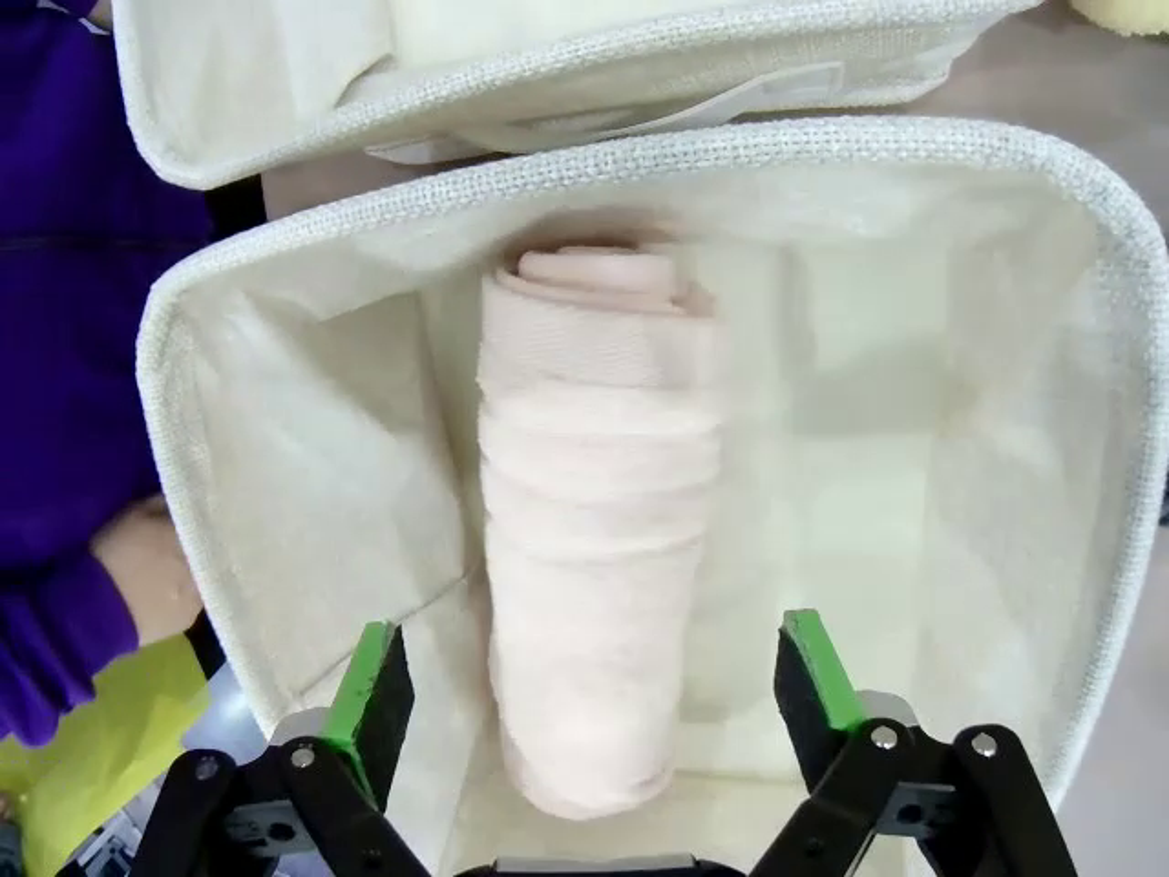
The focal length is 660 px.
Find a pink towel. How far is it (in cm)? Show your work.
Position in the image: (596, 550)
Endpoints: (484, 533), (705, 533)
Span in pixels = 705 - 484 = 221 px
Real span ≈ 7.1 cm
Distance from the camera = focal length · real span / span in pixels = 660 · 7.1 / 221 = 21.2 cm
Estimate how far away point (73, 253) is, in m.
0.276
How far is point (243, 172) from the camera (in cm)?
12.7
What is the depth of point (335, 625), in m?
0.203
